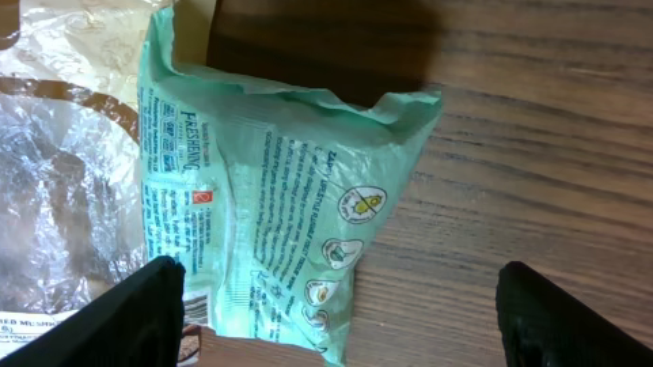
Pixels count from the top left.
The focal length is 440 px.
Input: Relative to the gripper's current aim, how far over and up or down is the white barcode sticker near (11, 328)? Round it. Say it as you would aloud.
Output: Left by five inches; down by three inches
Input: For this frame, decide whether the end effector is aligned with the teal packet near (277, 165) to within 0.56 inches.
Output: Nope
